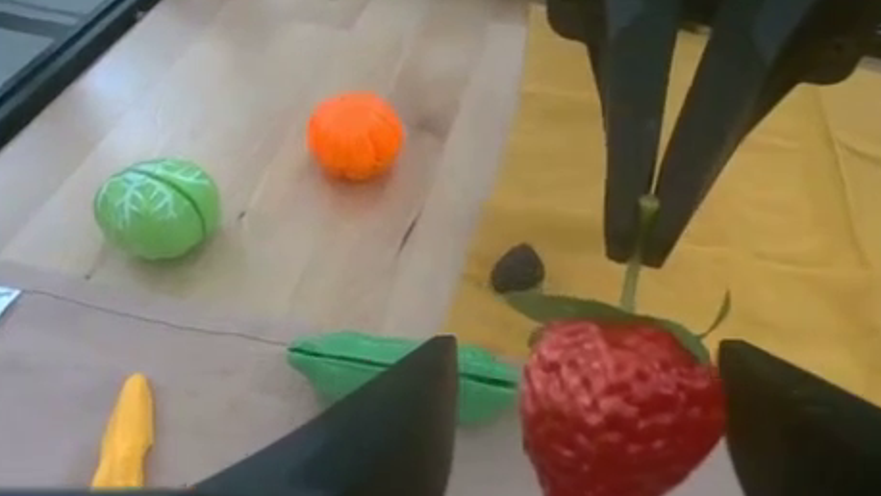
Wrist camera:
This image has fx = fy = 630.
- In terms of depth, which comes first from the camera: the red strawberry at x=618, y=433 or the small dark ball at x=520, y=264? Use a full sentence.
- Looking at the red strawberry at x=618, y=433 and the small dark ball at x=520, y=264, the camera sits closer to the red strawberry.
- width of the red strawberry at x=618, y=433? Use a full sentence.
- A grasp on the red strawberry at x=618, y=433 requires a jaw opening of about 2.8 centimetres.
